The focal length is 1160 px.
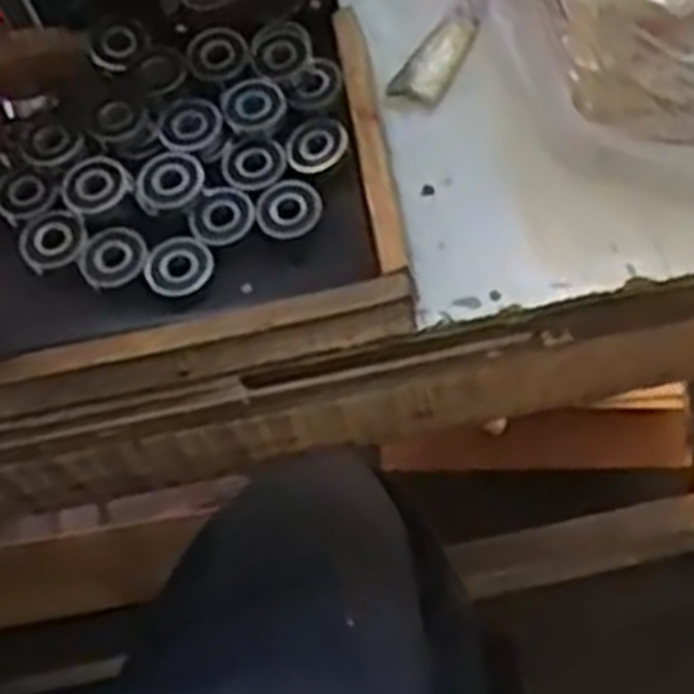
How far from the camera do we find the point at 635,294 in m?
0.549

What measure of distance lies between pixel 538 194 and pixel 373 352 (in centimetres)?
11.6

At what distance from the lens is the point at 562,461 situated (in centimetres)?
117.2

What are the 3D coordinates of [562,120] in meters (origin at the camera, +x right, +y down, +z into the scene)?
(0.113, -0.118, 0.591)

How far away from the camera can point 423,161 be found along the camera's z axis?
0.585 m

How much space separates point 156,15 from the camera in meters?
0.605

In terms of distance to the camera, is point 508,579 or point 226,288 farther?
point 508,579

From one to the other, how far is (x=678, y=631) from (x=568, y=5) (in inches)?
31.50

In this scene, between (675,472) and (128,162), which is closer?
(128,162)

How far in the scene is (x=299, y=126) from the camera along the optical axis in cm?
56.8

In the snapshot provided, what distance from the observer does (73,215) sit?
55.9 centimetres

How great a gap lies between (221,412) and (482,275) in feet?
0.483

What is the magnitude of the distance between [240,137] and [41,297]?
0.391 feet

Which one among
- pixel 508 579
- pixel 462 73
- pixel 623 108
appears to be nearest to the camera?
pixel 623 108

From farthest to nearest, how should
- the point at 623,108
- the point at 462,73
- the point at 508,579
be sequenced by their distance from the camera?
the point at 508,579 → the point at 462,73 → the point at 623,108

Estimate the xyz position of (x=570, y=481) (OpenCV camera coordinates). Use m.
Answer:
(0.227, 0.135, 1.174)

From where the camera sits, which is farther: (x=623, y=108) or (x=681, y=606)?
(x=681, y=606)

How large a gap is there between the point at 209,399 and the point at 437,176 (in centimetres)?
15.7

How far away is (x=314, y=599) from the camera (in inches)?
24.45

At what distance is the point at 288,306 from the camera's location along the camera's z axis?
51.6 centimetres

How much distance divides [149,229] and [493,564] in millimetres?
669

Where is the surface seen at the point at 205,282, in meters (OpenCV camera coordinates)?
(-0.065, -0.031, 0.548)

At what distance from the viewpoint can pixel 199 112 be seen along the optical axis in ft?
1.875
